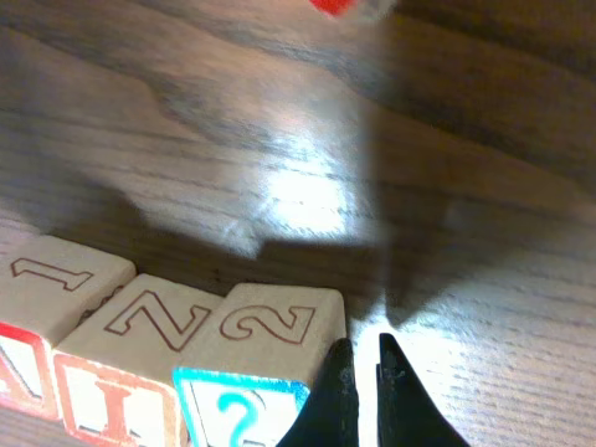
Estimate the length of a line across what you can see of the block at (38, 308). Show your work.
True span: about 4.3 cm
Edge pixels: (8, 406), (59, 240)
Apparent span = sqrt((59 - 8)^2 + (406 - 240)^2) = 174 px
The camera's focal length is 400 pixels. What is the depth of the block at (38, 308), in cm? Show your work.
Distance = focal length * true span / apparent span = 400 * 4.3 / 174 = 9.9 cm
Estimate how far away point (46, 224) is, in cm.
11.0
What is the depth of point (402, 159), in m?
0.084
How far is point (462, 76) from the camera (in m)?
0.075
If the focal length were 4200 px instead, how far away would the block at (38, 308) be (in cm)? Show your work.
Distance = focal length * true span / apparent span = 4200 * 4.3 / 174 = 103.8 cm
